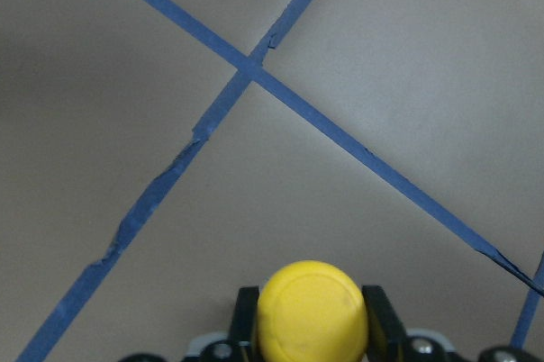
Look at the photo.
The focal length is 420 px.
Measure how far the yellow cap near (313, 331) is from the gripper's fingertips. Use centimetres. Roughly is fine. 2 cm away.
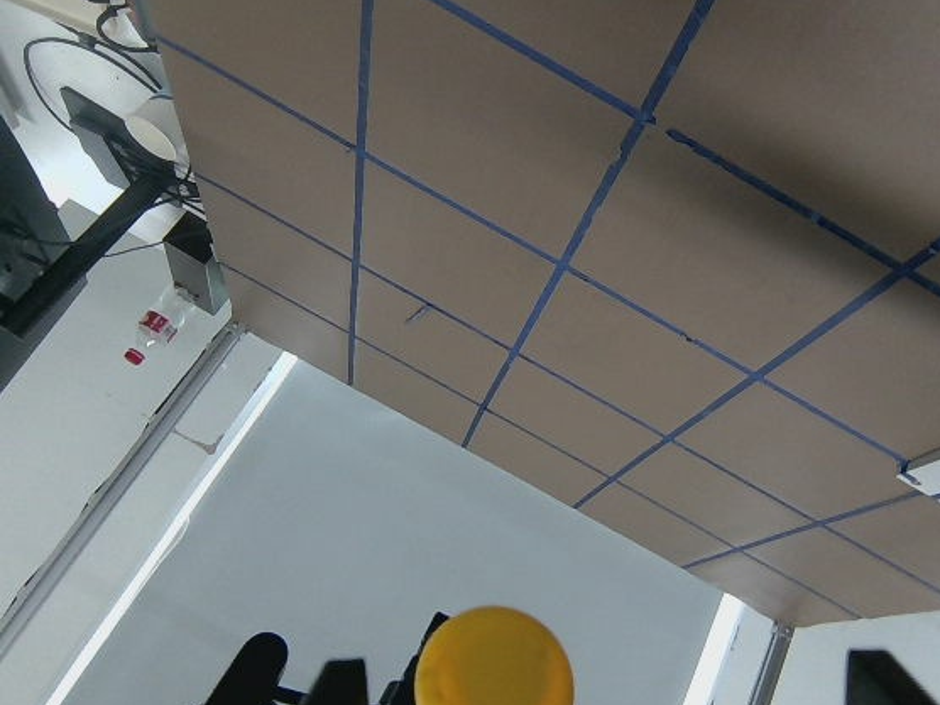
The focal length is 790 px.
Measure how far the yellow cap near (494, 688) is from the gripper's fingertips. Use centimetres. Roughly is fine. 5 cm away.
